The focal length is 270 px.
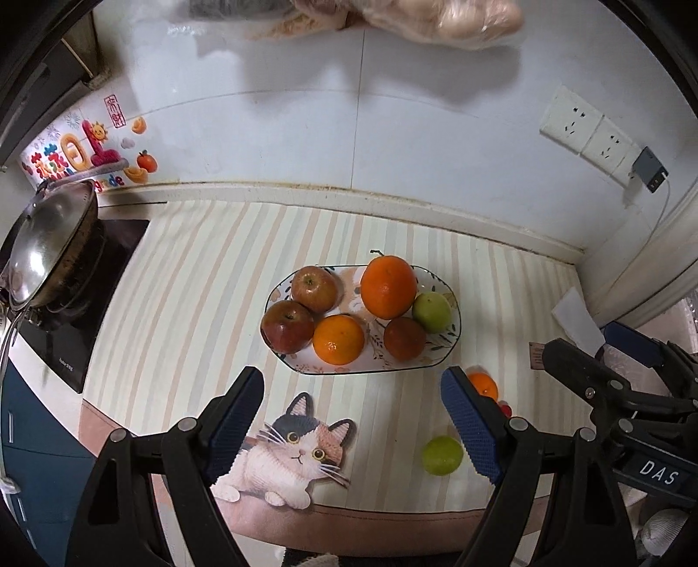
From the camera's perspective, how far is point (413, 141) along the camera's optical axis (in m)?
0.344

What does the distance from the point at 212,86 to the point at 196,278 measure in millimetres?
321

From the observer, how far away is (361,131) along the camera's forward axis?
342mm

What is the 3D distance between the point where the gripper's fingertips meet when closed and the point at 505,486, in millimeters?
94

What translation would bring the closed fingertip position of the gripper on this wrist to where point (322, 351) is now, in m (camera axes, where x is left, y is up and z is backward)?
(0.034, -0.033, -0.187)

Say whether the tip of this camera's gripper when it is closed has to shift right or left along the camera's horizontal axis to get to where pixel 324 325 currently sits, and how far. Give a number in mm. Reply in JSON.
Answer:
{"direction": "left", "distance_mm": 31}

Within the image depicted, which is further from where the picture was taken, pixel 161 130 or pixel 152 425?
pixel 161 130

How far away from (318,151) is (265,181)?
0.130 meters

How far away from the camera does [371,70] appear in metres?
0.249

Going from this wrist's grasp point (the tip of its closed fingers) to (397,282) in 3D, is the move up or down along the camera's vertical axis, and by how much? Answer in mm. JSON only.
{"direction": "up", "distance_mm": 51}

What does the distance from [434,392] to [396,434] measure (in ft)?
0.256

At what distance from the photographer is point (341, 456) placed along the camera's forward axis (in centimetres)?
30.1

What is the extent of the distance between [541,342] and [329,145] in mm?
493

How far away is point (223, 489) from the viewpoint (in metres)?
0.262

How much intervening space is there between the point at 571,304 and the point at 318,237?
1.700 feet

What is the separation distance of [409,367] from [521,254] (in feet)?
1.180

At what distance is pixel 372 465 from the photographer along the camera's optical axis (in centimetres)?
29.7

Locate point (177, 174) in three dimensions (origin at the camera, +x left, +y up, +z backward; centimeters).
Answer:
(36.6, 25.6, -43.6)

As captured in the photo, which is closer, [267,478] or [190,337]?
[267,478]

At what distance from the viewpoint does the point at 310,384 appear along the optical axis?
34.3 cm

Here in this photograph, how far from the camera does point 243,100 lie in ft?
0.974

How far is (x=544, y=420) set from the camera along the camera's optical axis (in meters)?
0.321

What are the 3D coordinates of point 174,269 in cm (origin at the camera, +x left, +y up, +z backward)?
(32.0, 4.8, -41.0)

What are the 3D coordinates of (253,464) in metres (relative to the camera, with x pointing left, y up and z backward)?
(0.128, -0.223, -0.285)

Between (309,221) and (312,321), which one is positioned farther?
(309,221)
